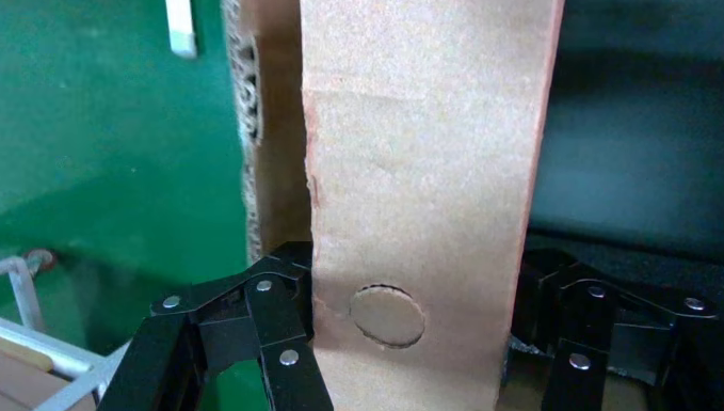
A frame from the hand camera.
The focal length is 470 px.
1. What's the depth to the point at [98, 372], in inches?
46.0 inches
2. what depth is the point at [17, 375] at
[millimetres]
1184 millimetres
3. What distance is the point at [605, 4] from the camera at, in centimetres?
28.5 centimetres
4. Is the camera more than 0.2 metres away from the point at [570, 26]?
yep
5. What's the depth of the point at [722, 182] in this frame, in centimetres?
28.9 centimetres
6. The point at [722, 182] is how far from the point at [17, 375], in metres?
1.493 metres
